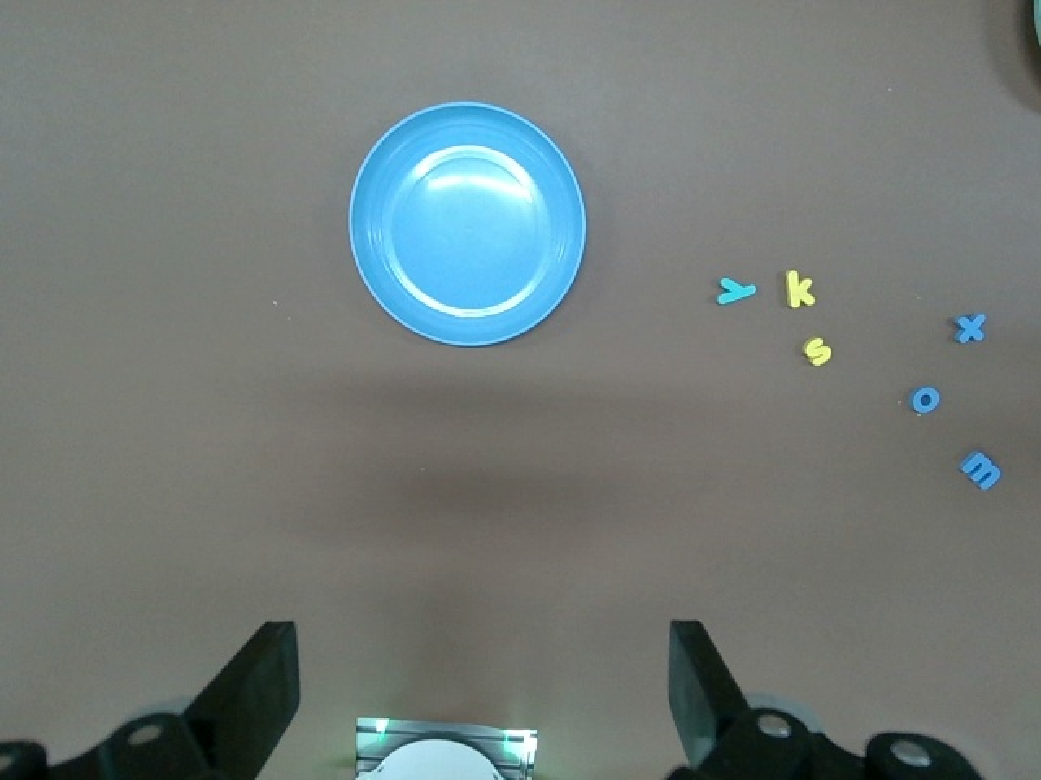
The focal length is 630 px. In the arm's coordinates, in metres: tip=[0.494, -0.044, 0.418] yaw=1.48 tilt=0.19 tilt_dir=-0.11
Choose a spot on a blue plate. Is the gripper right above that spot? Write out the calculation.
Blue plate: at (467, 212)
Where the gripper would land: (514, 336)
Offset right in the image ≈ -0.037 m
Offset up in the image ≈ 0.110 m
Image right, in the arm's axes = (cos(yaw), sin(yaw)) = (cos(1.48), sin(1.48)) = (0.091, 0.996)
Image up, in the arm's axes = (-sin(yaw), cos(yaw)) = (-0.996, 0.091)
Move = offset right × image right + offset up × image up = -0.037 × (0.091, 0.996) + 0.110 × (-0.996, 0.091) = (-0.113, -0.027) m
Target = tip + move = (0.494, -0.044) + (-0.113, -0.027) = (0.381, -0.071) m
Length of the move = √((-0.113)² + (-0.027)²) = 0.116 m
Lined up (within 0.02 m)? 0.116 ≥ 0.02, so no
